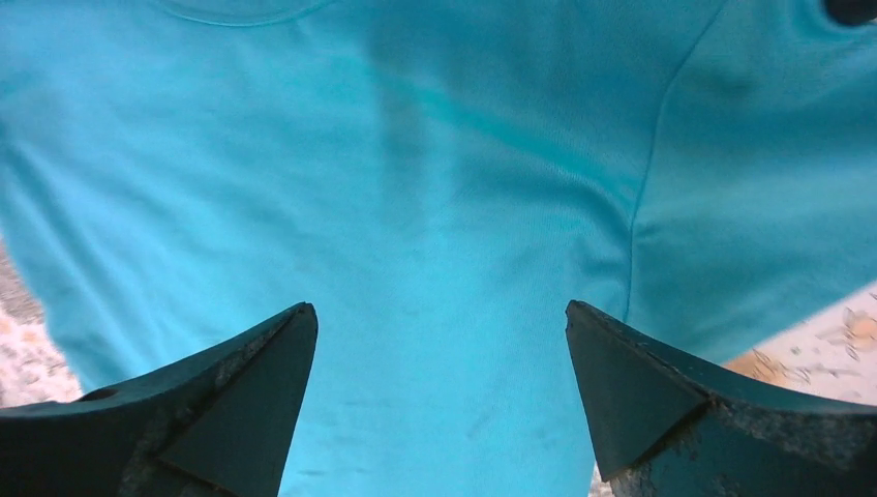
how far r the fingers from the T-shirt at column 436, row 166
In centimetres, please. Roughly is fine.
8 cm
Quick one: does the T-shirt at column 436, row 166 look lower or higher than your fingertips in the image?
higher
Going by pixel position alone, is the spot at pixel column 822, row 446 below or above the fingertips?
below
